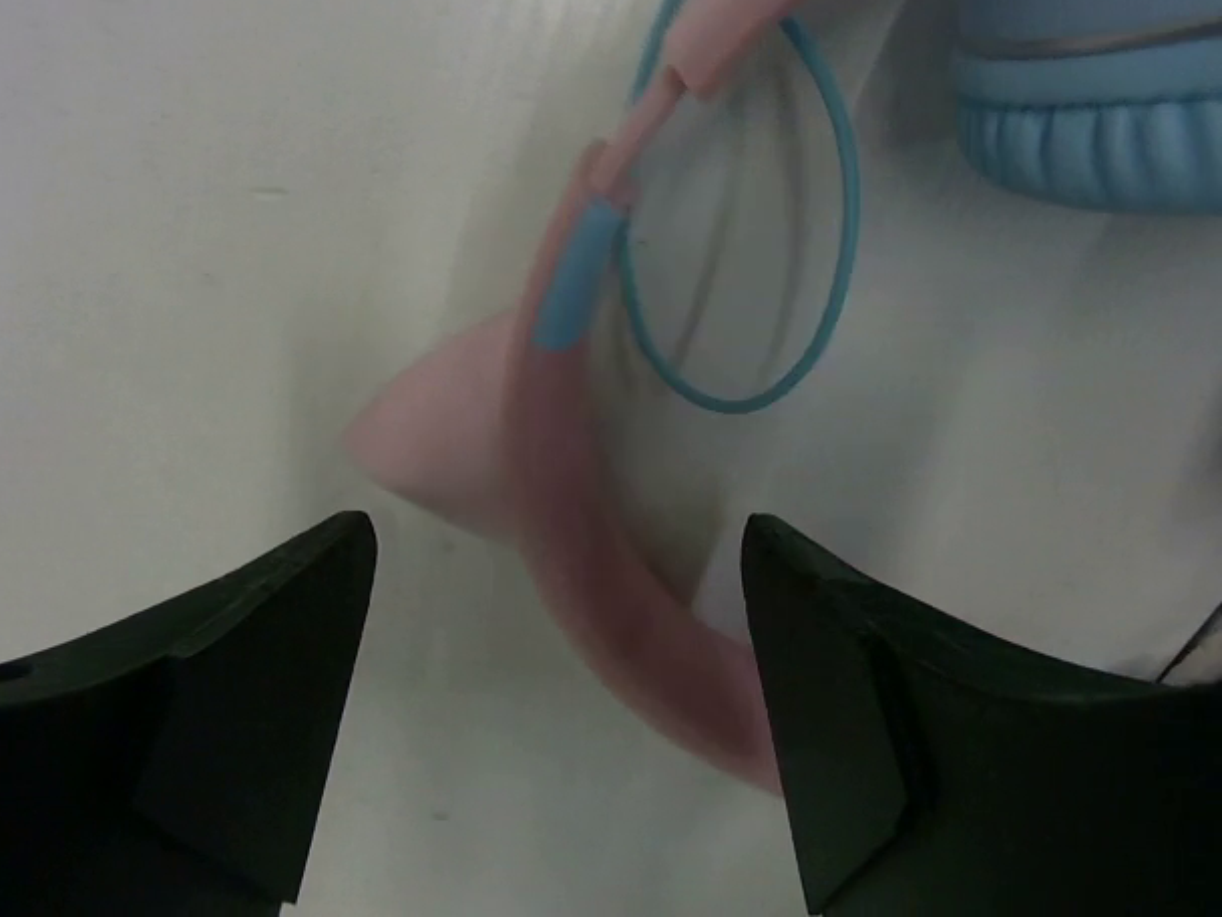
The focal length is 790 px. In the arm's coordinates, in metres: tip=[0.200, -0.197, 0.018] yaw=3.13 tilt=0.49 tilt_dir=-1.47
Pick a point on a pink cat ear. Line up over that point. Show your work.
Pink cat ear: at (429, 435)
Where the gripper would land: (562, 486)
Offset right in the image ≈ -0.026 m
Offset up in the image ≈ 0.014 m
Image right, in the arm's axes = (cos(yaw), sin(yaw)) = (cos(3.13), sin(3.13)) = (-1.000, 0.012)
Image up, in the arm's axes = (-sin(yaw), cos(yaw)) = (-0.012, -1.000)
Move = offset right × image right + offset up × image up = -0.026 × (-1.000, 0.012) + 0.014 × (-0.012, -1.000) = (0.026, -0.014) m
Target = tip + move = (0.200, -0.197) + (0.026, -0.014) = (0.226, -0.211) m
Length of the move = √(0.026² + (-0.014)²) = 0.030 m
Lined up before moving (within 0.02 m)? 0.030 ≥ 0.02, so no
